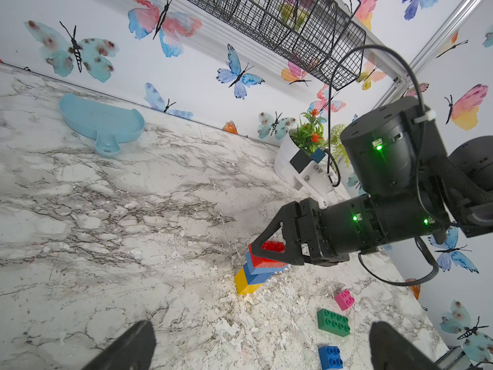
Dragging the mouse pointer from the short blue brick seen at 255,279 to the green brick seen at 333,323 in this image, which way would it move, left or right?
right
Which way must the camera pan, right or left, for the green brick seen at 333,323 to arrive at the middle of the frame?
right
